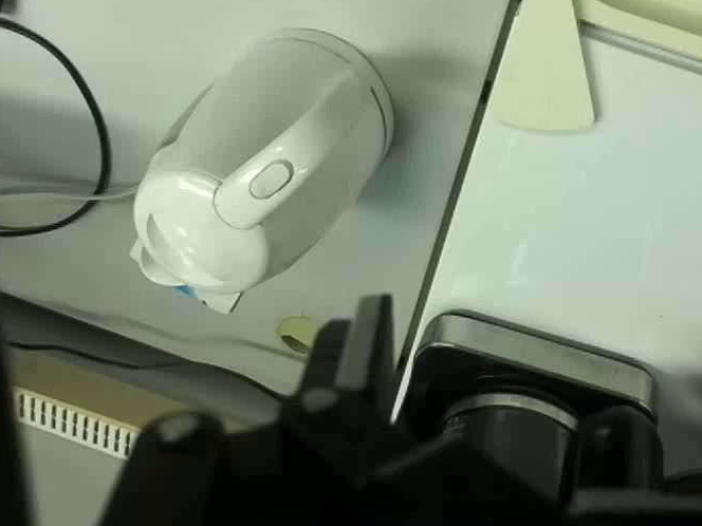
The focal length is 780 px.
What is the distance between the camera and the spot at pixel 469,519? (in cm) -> Approximately 8.5 cm.
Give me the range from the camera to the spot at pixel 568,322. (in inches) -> The depth is 22.7 in.
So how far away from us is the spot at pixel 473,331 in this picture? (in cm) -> It's 59.2 cm away.
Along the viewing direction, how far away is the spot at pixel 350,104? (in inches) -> Somewhere near 28.4 in.
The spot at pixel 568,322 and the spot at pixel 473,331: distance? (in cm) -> Around 7.3 cm, point to point.
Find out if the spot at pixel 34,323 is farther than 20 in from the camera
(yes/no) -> yes
